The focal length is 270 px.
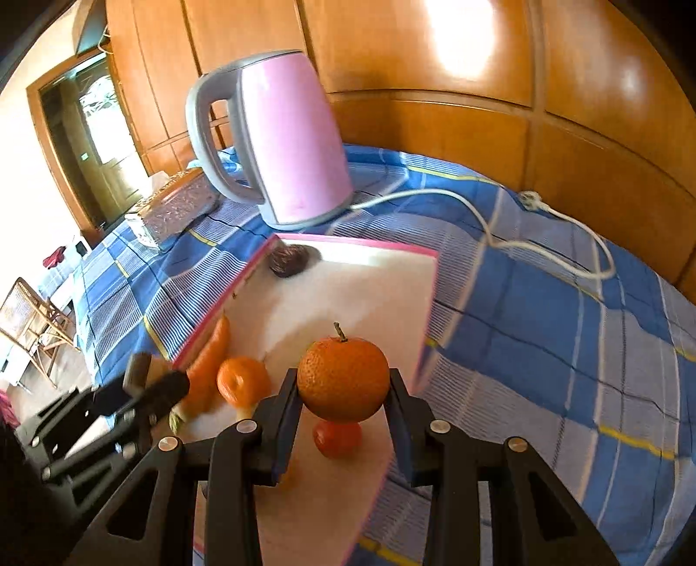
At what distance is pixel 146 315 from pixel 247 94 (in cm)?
30.3

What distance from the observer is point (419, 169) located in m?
0.392

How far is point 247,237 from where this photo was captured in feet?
1.217

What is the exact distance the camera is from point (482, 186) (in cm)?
34.3

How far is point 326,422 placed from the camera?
158 millimetres

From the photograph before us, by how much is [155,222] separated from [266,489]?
0.453 metres

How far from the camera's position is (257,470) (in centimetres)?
6.2

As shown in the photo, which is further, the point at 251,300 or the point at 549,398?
the point at 251,300

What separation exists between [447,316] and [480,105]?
331mm

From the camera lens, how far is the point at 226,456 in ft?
0.201

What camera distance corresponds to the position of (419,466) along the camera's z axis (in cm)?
6.3

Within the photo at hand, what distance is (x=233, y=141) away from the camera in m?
0.268

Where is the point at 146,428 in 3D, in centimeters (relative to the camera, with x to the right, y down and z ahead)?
(-9.2, 5.9, 9.1)

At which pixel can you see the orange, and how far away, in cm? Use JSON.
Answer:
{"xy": [344, 380], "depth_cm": 9.5}

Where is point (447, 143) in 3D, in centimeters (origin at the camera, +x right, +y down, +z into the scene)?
(17.1, -26.1, 35.5)

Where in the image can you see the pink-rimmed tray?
(425, 303)

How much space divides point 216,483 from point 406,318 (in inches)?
7.89

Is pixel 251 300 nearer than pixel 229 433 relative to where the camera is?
No

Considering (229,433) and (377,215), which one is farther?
(377,215)
